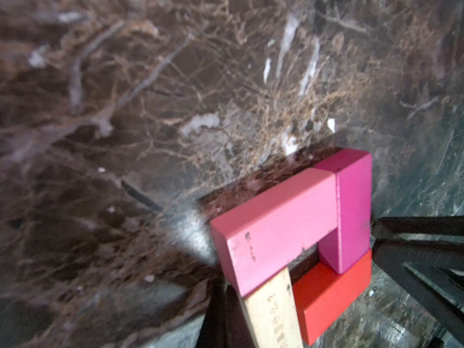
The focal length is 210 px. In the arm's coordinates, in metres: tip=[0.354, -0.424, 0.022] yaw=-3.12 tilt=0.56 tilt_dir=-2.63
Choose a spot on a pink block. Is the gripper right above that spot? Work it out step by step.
Pink block: at (277, 224)
Spot straight below the gripper: (220, 293)
Offset right in the picture ≈ 0.018 m
Offset up in the picture ≈ 0.035 m
Picture right, in the arm's axes = (cos(yaw), sin(yaw)) = (cos(-3.12), sin(-3.12)) = (-1.000, -0.022)
Picture up, in the arm's axes = (-sin(yaw), cos(yaw)) = (0.022, -1.000)
Move = offset right * picture right + offset up * picture up = 0.018 * (-1.000, -0.022) + 0.035 * (0.022, -1.000) = (-0.017, -0.035) m
Target = tip + move = (0.354, -0.424) + (-0.017, -0.035) = (0.337, -0.459) m
Distance to move = sqrt((-0.017)^2 + (-0.035)^2) = 0.039 m
Lined up (within 0.02 m)? 0.039 >= 0.02, so no
